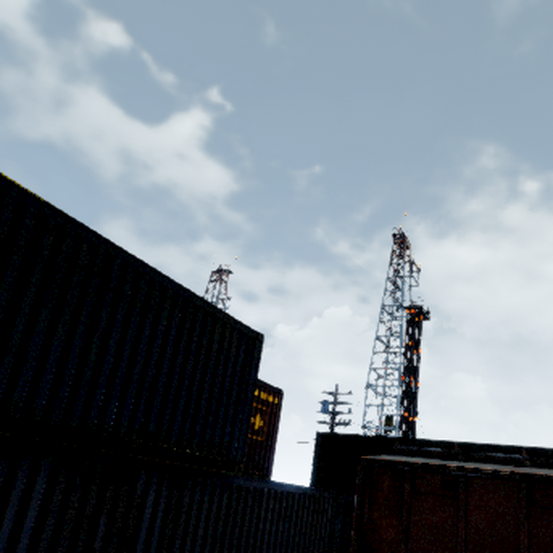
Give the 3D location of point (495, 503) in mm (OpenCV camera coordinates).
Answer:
(3287, 3464, 7194)

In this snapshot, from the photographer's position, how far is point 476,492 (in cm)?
739

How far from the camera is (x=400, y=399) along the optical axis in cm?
5591

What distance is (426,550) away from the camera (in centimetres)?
737

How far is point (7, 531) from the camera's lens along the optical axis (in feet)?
20.6

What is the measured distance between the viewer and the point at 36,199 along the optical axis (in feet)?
23.2

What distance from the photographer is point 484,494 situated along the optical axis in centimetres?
732

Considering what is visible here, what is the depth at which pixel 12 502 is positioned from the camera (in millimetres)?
6366

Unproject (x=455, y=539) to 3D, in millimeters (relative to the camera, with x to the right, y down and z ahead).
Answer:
(2710, 4027, 7250)

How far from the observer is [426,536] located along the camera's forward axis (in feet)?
24.5

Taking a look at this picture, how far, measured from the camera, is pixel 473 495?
7.39 meters
